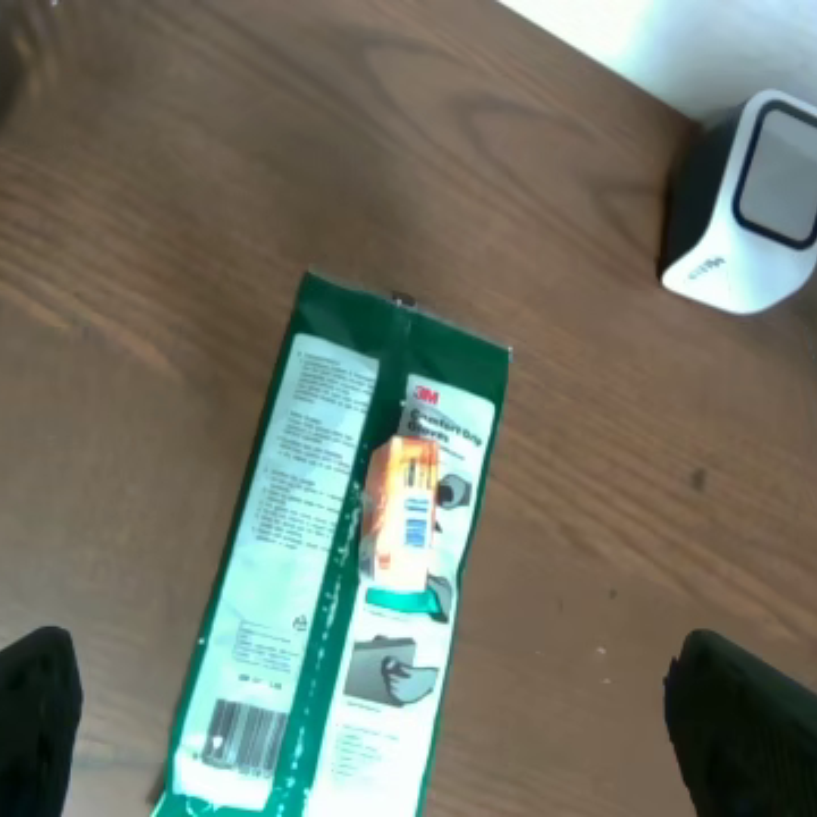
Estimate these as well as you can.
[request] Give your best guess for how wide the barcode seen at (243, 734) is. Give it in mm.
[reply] 35 millimeters
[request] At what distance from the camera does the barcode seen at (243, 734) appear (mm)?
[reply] 357 millimeters
